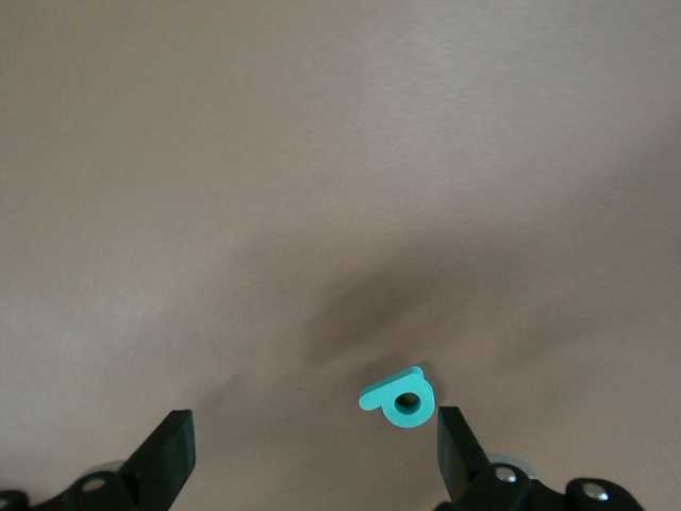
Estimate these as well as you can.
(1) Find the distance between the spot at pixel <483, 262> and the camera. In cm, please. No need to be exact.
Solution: 18 cm
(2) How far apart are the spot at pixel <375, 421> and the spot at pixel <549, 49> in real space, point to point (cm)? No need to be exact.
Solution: 18 cm
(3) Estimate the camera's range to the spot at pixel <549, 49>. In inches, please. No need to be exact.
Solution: 6 in
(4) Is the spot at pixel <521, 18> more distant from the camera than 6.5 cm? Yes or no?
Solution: yes
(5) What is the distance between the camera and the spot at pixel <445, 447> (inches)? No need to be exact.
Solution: 5 in
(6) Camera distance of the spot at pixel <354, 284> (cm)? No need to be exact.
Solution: 18 cm
